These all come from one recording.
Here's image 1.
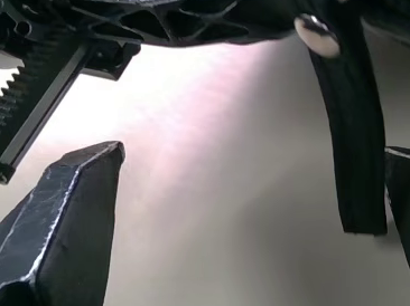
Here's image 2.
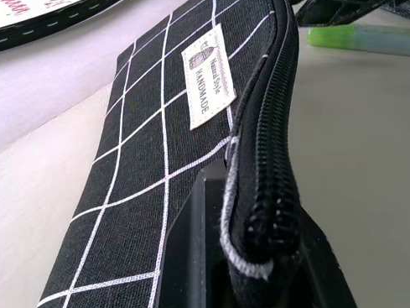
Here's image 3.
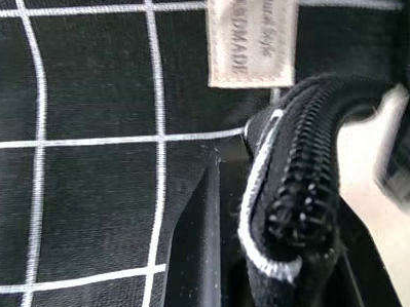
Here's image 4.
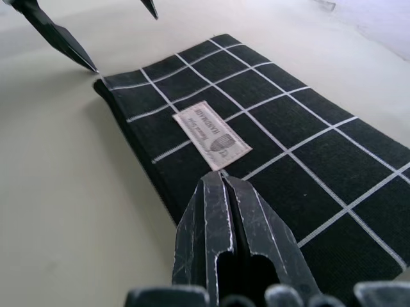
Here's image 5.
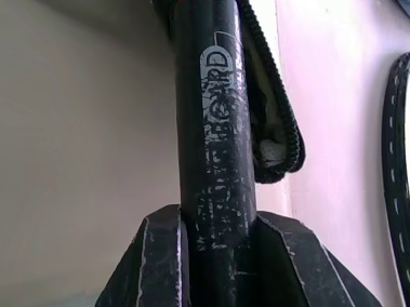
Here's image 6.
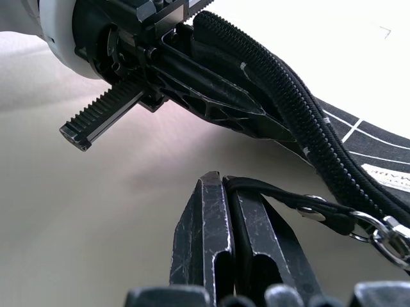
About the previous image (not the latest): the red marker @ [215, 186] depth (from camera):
0.090 metres
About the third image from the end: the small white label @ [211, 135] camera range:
0.141 metres
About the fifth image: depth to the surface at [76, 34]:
0.177 metres
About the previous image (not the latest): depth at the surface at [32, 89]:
0.159 metres
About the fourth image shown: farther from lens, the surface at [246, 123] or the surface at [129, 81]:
the surface at [129, 81]
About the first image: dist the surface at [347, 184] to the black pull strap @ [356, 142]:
0.010 metres
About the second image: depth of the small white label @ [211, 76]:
0.145 metres
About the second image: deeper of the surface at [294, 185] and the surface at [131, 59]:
the surface at [131, 59]
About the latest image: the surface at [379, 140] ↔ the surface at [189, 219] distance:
0.130 metres
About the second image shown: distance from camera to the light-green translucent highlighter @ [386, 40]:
0.244 metres
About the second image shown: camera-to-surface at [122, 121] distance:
0.190 metres
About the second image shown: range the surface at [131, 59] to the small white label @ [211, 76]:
0.107 metres
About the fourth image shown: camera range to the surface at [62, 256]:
0.138 metres
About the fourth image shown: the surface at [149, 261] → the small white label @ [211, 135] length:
0.074 metres
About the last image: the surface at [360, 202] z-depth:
0.074 metres
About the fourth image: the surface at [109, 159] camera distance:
0.175 metres
